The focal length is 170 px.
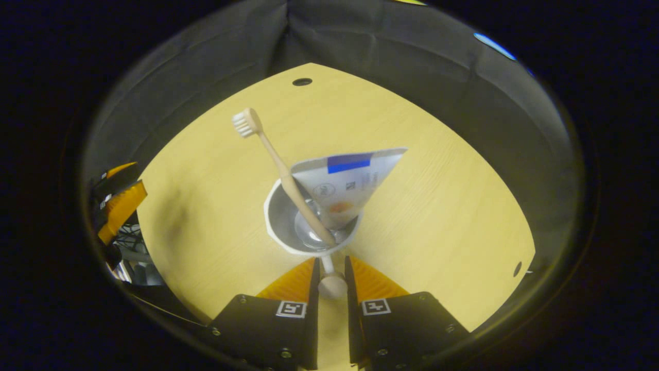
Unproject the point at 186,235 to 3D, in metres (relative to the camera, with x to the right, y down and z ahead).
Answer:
(-0.270, 0.075, 0.239)

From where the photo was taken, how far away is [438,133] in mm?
299

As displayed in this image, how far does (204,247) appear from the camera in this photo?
0.232m

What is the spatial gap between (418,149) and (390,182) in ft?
0.369

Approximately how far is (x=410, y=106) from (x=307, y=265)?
458 millimetres

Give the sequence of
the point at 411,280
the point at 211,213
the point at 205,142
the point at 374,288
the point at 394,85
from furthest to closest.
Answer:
1. the point at 394,85
2. the point at 205,142
3. the point at 211,213
4. the point at 411,280
5. the point at 374,288

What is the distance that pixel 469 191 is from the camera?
25.1 centimetres

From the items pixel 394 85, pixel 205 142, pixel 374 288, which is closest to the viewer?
pixel 374 288

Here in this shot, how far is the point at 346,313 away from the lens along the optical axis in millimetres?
192

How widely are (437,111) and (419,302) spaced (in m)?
0.556

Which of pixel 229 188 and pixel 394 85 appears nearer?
pixel 229 188

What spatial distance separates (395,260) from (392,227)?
0.058 meters

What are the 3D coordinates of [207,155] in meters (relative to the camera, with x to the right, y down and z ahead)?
(-0.264, -0.116, 0.301)

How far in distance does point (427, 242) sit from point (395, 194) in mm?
103

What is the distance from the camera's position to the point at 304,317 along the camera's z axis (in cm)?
6.6

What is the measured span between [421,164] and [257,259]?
0.333 m

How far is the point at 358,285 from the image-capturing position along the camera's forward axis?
0.105 m

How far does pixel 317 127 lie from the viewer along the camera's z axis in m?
0.307

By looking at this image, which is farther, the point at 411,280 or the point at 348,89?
the point at 348,89

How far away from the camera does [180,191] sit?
0.274m

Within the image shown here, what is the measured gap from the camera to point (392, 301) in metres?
0.075

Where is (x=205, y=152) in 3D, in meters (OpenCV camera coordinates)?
(-0.277, -0.129, 0.305)

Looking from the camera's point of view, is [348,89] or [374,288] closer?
[374,288]
